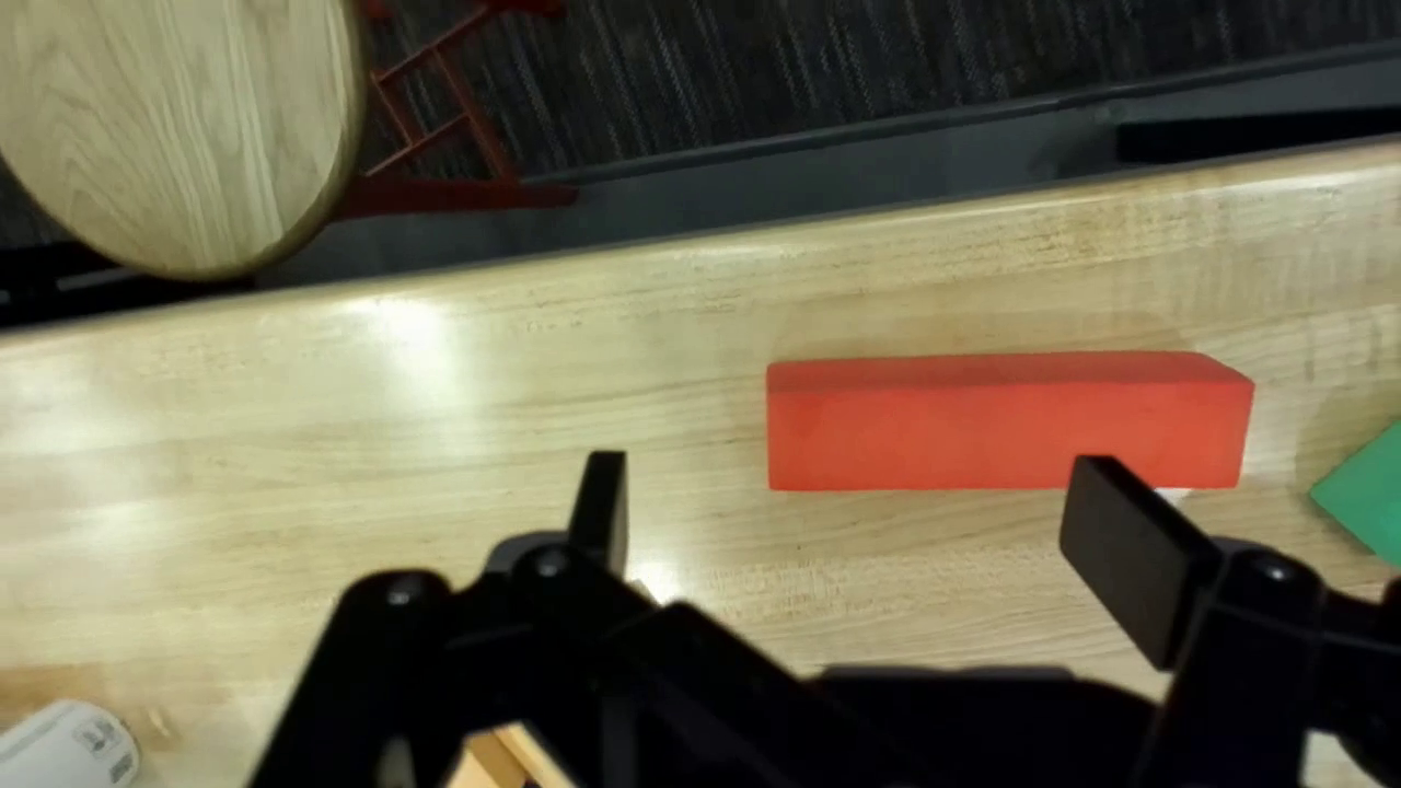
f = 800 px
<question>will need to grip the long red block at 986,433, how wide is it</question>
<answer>48 mm.</answer>
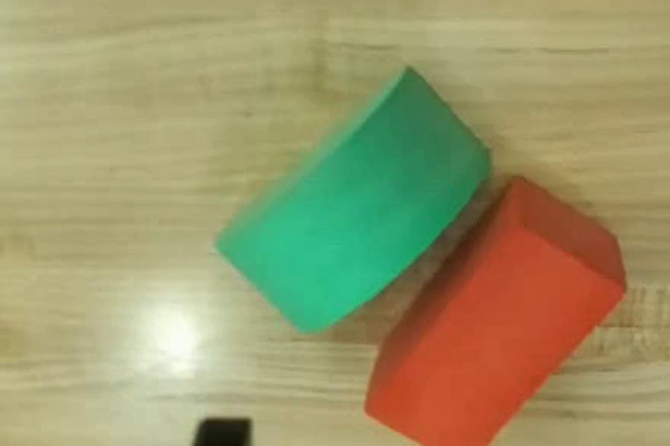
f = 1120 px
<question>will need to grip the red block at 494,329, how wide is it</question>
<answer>44 mm.</answer>
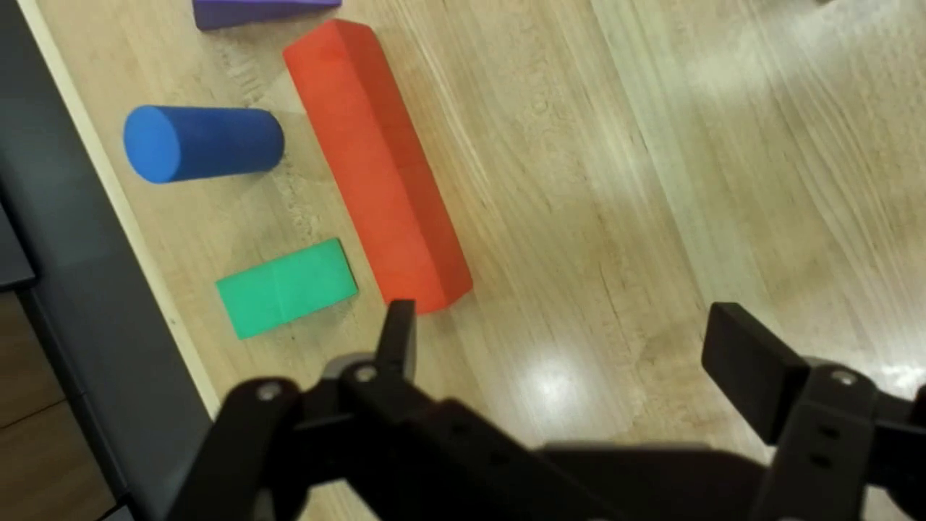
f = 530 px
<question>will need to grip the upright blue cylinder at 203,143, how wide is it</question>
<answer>37 mm.</answer>
